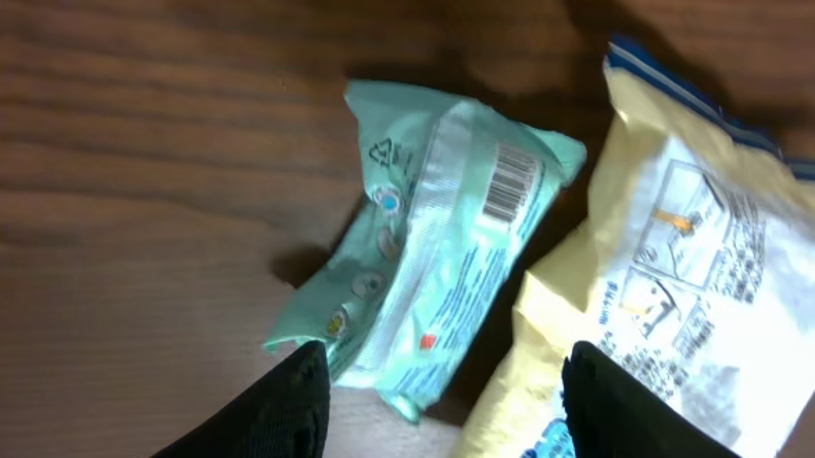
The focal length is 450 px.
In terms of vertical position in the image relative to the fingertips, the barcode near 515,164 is further up.
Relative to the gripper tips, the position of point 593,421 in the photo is lower.
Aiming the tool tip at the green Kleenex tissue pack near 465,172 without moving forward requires 1 cm to the right and 2 cm up.
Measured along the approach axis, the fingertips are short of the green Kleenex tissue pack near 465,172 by 6 cm.
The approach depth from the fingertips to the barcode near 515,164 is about 6 cm.
